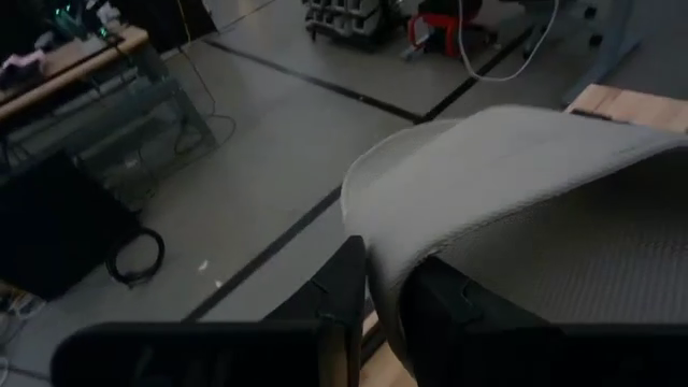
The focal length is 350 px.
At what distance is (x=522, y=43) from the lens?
2257 mm

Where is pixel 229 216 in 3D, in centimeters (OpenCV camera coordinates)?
(-64.1, 10.8, 191.1)

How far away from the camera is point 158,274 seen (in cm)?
175.7

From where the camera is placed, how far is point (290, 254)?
165.7 centimetres

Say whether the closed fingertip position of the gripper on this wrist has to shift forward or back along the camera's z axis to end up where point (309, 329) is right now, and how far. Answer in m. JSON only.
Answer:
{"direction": "back", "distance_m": 0.074}

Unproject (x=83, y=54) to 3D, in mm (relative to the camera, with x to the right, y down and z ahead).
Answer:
(-1221, -663, 1599)

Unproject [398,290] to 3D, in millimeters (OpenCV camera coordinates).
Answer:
(13, 24, 88)

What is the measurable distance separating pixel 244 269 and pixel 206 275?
0.197 metres

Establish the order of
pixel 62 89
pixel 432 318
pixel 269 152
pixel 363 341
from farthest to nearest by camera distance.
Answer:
1. pixel 269 152
2. pixel 62 89
3. pixel 363 341
4. pixel 432 318

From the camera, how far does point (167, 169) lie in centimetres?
236.4

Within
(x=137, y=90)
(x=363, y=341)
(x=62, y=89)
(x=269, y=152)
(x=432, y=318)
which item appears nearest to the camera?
(x=432, y=318)

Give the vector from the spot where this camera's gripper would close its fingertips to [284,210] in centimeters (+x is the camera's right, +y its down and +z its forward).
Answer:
(-33.6, 5.0, 173.1)

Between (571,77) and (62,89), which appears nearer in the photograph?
(62,89)

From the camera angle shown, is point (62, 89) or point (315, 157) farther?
point (315, 157)

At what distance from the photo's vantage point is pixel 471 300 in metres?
0.066

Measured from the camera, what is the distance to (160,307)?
162.0 cm

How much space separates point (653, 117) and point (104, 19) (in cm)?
224.5

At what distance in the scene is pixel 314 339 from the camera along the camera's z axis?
3.4 centimetres

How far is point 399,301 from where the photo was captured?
89mm

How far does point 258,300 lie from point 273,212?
19.20 inches

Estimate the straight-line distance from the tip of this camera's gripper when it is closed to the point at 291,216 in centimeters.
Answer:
171.5

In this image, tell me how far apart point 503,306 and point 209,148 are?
2.573m

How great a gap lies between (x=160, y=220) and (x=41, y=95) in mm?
823

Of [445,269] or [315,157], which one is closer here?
[445,269]

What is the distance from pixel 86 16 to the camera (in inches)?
67.49

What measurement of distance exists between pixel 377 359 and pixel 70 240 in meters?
1.772

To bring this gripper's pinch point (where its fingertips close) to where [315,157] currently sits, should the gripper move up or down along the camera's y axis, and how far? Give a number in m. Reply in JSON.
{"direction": "up", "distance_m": 0.253}
